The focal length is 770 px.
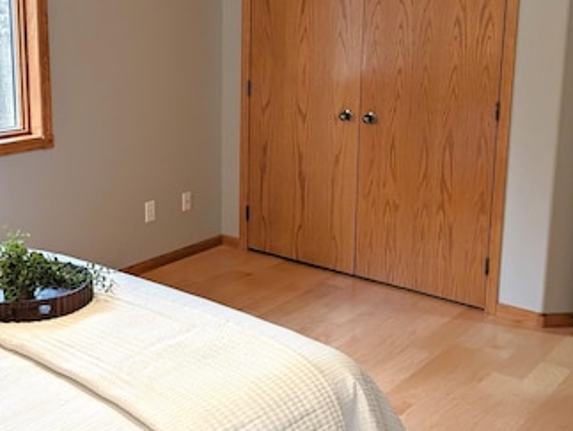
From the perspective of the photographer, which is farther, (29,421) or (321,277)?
(321,277)

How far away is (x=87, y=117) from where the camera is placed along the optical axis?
12.6ft

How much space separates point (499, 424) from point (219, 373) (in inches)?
59.1

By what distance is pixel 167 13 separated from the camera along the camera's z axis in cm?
415

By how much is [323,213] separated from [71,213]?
4.69 feet

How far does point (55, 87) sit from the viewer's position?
11.9 ft

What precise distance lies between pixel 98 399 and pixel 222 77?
3139mm

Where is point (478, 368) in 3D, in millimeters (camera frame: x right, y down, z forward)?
(796, 634, 3391)

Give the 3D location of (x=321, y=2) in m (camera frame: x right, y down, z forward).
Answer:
(0.19, -1.15, 4.13)

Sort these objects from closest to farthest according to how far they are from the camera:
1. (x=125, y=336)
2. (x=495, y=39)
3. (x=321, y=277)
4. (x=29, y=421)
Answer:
(x=29, y=421) < (x=125, y=336) < (x=495, y=39) < (x=321, y=277)

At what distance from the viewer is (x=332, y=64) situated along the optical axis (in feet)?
13.7

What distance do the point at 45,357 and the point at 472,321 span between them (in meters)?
2.47

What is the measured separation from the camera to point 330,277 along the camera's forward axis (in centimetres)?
441

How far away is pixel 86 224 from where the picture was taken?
3.95 meters

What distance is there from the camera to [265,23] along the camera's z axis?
4.39 meters

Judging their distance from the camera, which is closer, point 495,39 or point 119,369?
point 119,369

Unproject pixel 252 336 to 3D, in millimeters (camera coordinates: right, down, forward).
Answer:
(-92, 316, 2064)

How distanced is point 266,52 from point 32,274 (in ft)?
8.30

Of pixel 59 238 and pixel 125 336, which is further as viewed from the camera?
pixel 59 238

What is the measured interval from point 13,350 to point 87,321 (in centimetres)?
22

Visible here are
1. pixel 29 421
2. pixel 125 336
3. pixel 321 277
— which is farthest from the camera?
pixel 321 277

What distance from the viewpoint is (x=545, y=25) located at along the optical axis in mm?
3523

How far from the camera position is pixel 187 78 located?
14.4ft
